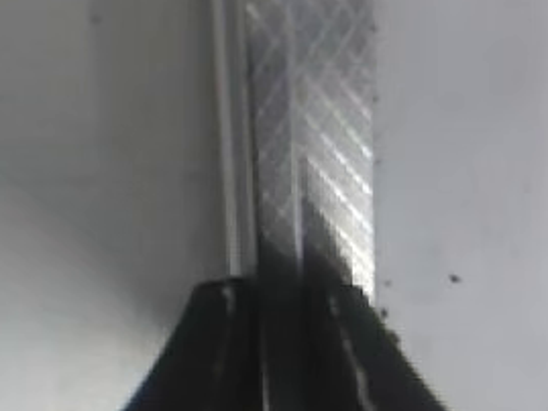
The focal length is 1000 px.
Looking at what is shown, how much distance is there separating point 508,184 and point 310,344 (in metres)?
0.036

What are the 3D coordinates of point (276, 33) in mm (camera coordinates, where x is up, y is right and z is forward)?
(19, 0, 107)

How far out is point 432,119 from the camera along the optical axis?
0.396 feet

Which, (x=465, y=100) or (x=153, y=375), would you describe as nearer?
(x=153, y=375)

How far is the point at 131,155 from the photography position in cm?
11.5

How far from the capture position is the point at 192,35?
0.111 meters

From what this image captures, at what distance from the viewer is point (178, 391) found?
93 mm

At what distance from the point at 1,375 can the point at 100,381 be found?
12 millimetres

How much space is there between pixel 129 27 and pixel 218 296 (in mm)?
32

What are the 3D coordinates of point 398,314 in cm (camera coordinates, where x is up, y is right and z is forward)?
(-1.4, 1.6, 13.1)

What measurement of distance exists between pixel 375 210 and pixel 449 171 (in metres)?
0.010

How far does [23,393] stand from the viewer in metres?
0.124

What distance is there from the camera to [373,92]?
0.113m

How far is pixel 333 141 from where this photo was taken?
4.46 inches

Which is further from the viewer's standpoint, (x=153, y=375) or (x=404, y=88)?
(x=404, y=88)

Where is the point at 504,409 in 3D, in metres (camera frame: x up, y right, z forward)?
(-0.027, 0.031, 0.142)

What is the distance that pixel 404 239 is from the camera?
0.126 m

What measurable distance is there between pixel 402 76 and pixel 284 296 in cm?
2.9

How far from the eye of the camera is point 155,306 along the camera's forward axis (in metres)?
0.124

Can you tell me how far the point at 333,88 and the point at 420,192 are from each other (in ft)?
0.067
